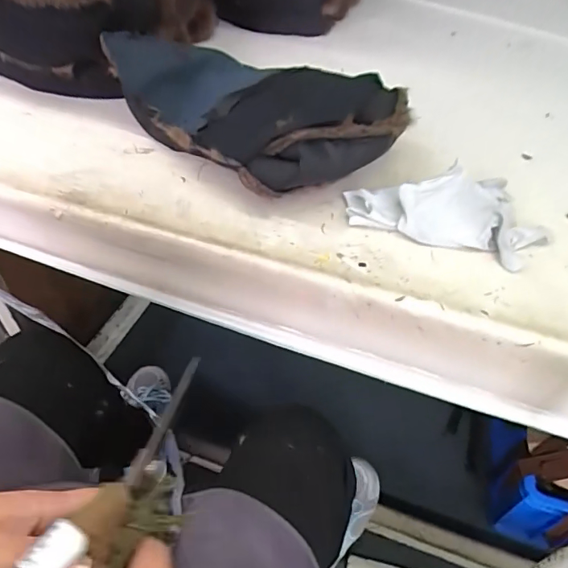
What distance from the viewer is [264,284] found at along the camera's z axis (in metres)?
0.45

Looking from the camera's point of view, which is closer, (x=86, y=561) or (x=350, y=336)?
(x=86, y=561)

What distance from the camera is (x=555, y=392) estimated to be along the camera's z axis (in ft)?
1.32

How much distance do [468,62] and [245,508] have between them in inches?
31.60

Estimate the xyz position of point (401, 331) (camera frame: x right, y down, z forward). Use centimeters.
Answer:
(10.4, 4.3, 42.0)

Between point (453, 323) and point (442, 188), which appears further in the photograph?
point (442, 188)

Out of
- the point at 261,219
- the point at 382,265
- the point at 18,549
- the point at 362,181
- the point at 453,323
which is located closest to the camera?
the point at 18,549

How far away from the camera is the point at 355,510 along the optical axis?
82.1cm

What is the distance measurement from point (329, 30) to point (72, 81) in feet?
1.54

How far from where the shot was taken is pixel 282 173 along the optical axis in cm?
45.1

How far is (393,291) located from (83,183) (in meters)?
0.35

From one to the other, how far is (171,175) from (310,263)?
0.20 metres

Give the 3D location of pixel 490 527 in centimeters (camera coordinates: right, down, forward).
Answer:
(42.6, 50.2, 97.1)

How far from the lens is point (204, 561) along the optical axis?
0.36 metres

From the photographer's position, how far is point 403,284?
1.354ft

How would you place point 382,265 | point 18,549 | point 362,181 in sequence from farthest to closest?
point 362,181
point 382,265
point 18,549

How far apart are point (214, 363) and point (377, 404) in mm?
424

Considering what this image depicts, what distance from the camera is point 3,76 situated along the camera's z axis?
65.5cm

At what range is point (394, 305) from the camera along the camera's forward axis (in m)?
0.40

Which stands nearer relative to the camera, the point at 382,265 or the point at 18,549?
the point at 18,549

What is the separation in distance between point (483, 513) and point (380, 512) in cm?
26.6

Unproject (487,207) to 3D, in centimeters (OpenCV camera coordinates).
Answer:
(19.1, -7.1, 44.0)

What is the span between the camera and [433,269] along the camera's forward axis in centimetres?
42.4
